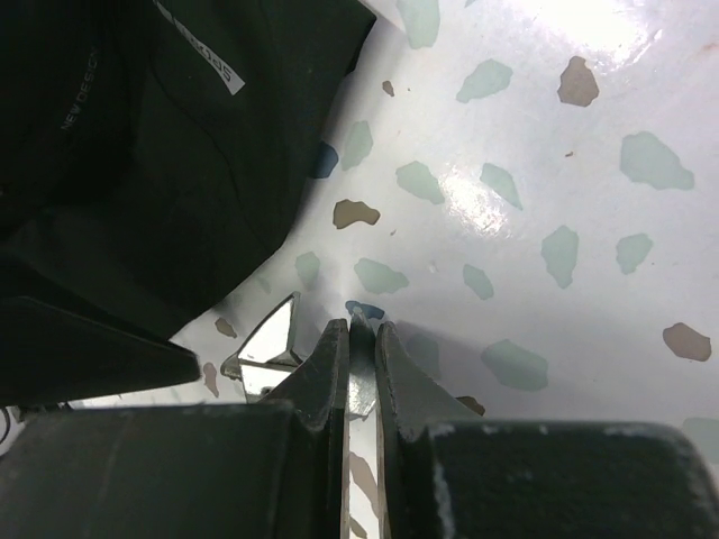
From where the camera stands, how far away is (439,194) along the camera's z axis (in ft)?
0.424

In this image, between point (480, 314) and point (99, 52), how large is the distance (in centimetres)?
17.8

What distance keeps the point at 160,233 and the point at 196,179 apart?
1.17 inches

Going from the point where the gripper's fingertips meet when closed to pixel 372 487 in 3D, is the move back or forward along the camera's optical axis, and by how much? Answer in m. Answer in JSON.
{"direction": "forward", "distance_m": 0.028}

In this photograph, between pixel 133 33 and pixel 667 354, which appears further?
pixel 133 33

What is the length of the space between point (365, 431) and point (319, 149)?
0.106 meters

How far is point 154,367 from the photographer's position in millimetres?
171

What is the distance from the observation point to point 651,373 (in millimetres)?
109

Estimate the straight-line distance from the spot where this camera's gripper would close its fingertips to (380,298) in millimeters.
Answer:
12

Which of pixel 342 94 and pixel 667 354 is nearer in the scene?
pixel 667 354

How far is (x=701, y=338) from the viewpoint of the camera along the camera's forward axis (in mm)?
101

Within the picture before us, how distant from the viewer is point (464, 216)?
4.98 inches

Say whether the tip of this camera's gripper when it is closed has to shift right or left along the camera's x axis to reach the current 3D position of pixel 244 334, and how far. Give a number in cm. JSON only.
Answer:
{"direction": "left", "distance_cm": 5.5}

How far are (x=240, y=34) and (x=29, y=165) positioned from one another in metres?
0.117

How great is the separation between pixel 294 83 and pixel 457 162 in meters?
0.053

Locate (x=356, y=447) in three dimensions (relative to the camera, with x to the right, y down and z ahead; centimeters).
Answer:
(-0.5, 6.8, 17.6)

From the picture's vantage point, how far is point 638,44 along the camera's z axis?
0.094 m

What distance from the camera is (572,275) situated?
11.4cm

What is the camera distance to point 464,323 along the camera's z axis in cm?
13.5

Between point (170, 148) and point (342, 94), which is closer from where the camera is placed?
point (342, 94)

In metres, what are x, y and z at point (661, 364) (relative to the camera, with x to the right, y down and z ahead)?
(0.072, 0.022, 0.107)

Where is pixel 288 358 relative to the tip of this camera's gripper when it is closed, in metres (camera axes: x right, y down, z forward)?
(-0.026, 0.010, 0.000)

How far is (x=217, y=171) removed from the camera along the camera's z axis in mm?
170

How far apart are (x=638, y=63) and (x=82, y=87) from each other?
192mm

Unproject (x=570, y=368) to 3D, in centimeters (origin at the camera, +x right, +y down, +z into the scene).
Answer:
(5.5, 2.5, 12.0)

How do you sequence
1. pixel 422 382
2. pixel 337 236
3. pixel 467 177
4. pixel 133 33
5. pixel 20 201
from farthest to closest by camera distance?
pixel 20 201 → pixel 133 33 → pixel 337 236 → pixel 467 177 → pixel 422 382

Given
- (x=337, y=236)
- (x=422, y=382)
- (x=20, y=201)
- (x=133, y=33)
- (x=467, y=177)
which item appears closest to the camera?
(x=422, y=382)
